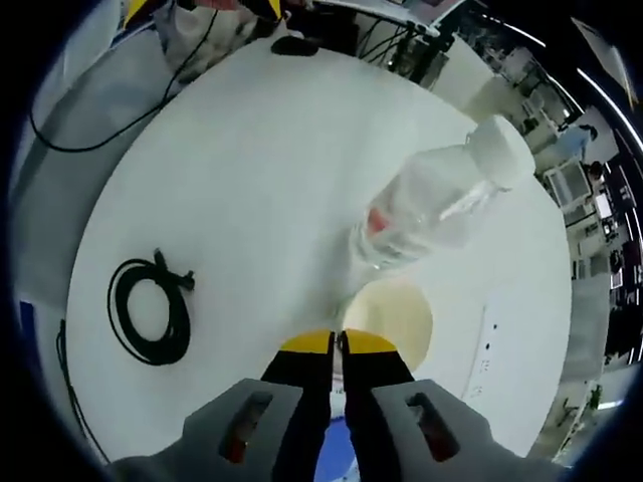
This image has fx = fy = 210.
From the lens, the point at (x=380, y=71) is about 36.6 centimetres away.
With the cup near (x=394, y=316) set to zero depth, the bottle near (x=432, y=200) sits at -2.5 centimetres.
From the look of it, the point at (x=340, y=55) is 35.9 centimetres from the camera.
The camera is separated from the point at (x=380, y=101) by 31.6 centimetres.
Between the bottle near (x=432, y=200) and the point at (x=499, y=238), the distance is 30.3 centimetres.
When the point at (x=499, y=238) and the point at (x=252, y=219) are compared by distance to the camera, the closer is the point at (x=252, y=219).
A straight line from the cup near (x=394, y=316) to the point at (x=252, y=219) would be 15.7 centimetres long.
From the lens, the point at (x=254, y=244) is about 19.4 centimetres away.
